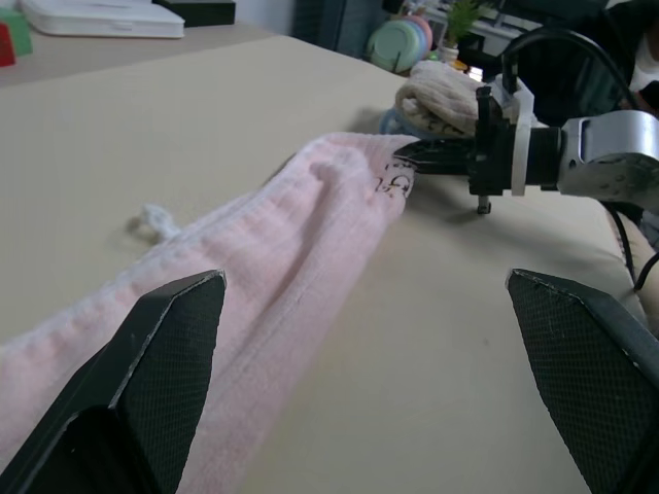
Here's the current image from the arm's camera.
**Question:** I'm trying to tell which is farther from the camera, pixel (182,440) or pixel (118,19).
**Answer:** The more distant is pixel (118,19).

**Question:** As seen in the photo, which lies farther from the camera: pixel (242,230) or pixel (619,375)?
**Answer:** Probably pixel (242,230).

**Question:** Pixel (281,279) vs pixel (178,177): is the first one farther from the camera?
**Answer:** No.

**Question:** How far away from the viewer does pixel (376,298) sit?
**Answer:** That's 25.1cm.

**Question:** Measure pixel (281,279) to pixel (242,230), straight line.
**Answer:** 4.6cm or so.

